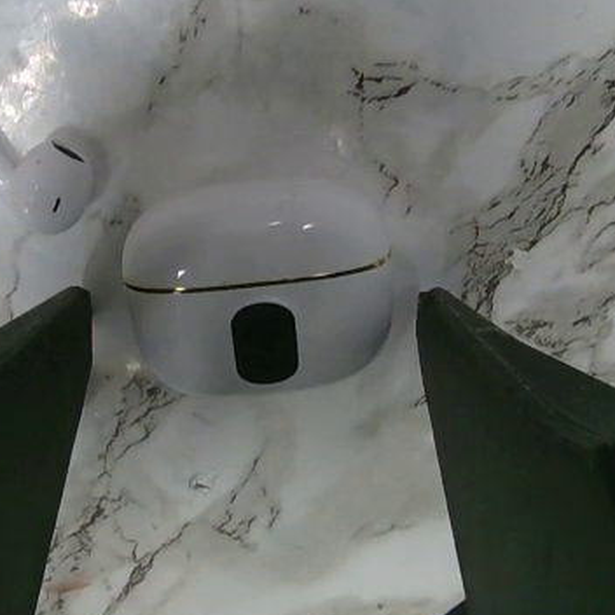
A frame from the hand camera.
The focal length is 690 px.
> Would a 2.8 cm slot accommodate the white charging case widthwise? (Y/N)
N
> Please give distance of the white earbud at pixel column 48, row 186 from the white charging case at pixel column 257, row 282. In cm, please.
4.4 cm
